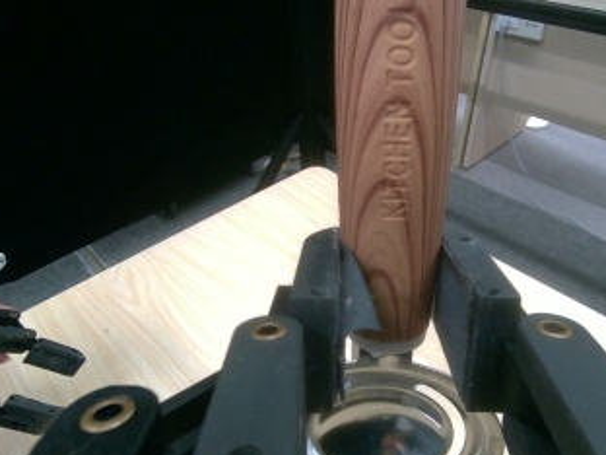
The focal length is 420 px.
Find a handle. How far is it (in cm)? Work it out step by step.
Pixel: (395, 146)
Edges: (338, 172), (449, 172)
Apparent size = 449 - 338 = 111 px
True size ~ 2.3 cm
Distance = focal length * true size / apparent size = 420 * 2.3 / 111 = 8.7 cm
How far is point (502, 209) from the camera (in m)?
1.72
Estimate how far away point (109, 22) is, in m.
1.07
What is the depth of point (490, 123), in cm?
187.2
